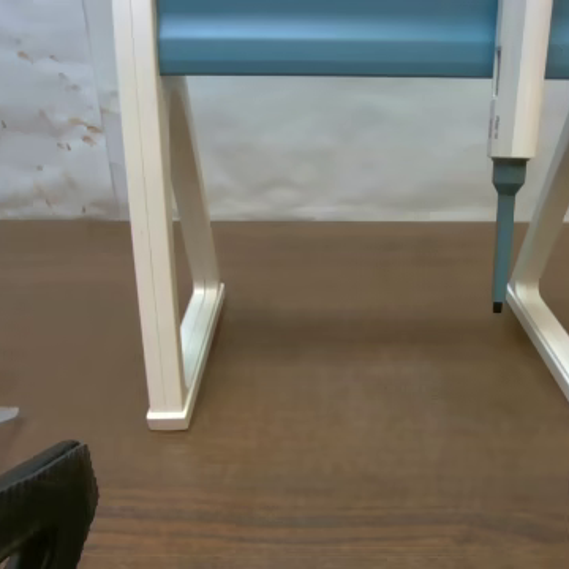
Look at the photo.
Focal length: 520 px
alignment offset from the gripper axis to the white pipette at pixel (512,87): 3.4 in to the right and 1.5 in up
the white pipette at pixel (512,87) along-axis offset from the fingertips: 8.2 in
